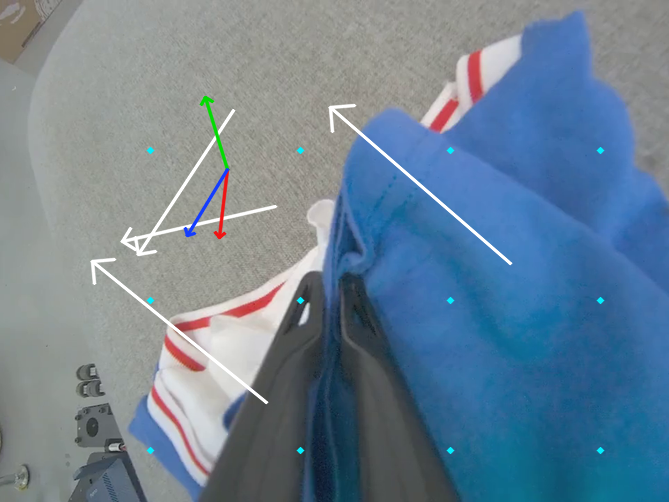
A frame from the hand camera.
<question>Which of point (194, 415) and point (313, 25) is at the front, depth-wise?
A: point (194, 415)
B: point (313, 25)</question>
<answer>A</answer>
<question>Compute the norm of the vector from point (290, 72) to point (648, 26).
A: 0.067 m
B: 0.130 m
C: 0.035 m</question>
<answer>B</answer>
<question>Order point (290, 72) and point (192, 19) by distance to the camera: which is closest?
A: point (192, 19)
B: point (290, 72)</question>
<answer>B</answer>
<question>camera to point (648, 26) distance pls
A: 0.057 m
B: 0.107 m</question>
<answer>B</answer>
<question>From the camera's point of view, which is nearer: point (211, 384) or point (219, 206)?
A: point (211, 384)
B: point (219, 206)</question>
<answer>A</answer>
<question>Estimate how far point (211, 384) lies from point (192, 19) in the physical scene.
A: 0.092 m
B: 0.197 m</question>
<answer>B</answer>
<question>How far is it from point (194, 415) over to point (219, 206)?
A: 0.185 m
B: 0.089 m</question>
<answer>B</answer>
